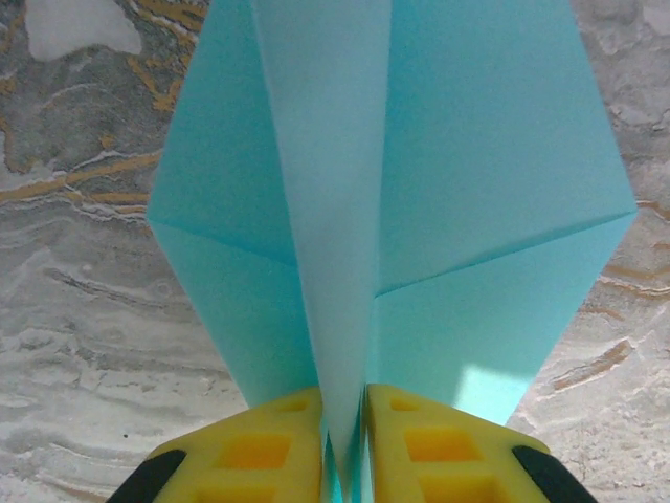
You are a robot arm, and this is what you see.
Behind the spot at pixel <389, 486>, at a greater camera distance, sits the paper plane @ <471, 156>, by 3 cm.
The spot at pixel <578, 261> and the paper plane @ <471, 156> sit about 4 cm from each other.
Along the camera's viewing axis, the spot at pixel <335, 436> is 8 cm out.
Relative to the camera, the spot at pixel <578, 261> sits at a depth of 10 cm.
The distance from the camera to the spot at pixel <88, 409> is 10 cm.
